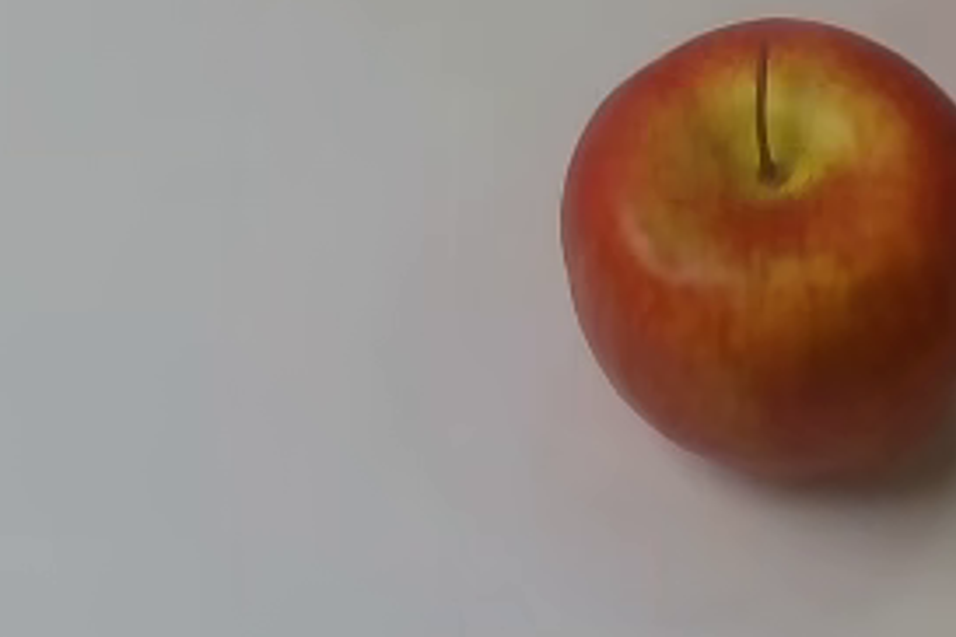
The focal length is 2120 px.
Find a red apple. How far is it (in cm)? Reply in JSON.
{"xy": [779, 190], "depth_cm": 38.6}
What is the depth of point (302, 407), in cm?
43.9
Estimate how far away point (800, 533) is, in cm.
41.5
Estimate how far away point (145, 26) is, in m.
0.508
